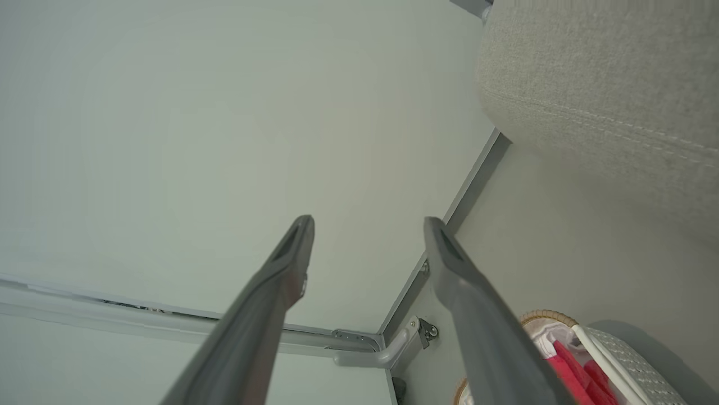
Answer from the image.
[request] Pick the nearer of the point at column 616, row 309 and the point at column 267, row 134. Reply in plain English.
[reply] The nearer one is the point at column 616, row 309.
[request] The point at column 594, row 108 from the point at column 626, row 130, distance? A rough figure will do. Reply in plain English.
[reply] Straight line: 28 mm.
[request] Is the point at column 626, row 130 or the point at column 523, row 258 the nearer one? Reply in plain English.
[reply] The point at column 626, row 130 sits closer.
[request] What is the Euclidean distance between the point at column 619, row 23 and the point at column 267, row 134? A rough figure will do. Reply in plain English.
[reply] The distance is about 581 mm.
[request] Does the point at column 619, row 23 sit beyond the 270 mm mark from the camera?
[reply] no
[request] Say which is more distant from the camera: the point at column 594, row 108 or the point at column 280, row 303. Reply in plain English.
[reply] The point at column 594, row 108 is the more distant one.
